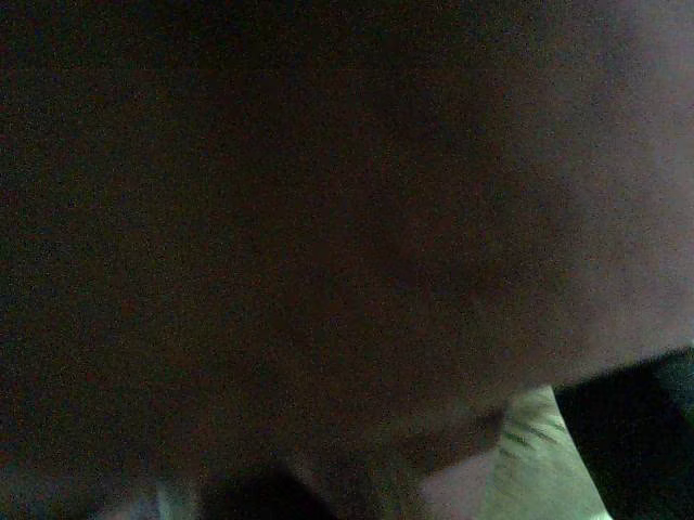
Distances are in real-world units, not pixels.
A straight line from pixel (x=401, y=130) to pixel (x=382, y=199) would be 0.6 centimeters long.
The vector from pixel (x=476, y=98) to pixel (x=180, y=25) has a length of 2.9 centimeters.
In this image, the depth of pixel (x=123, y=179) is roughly 4.3 centimeters.
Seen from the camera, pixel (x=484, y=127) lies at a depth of 3.7 centimeters.
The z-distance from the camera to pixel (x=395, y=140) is 3.5 centimeters.
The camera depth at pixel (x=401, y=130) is 3.5 centimeters.
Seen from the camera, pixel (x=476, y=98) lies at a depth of 3.6 centimeters.
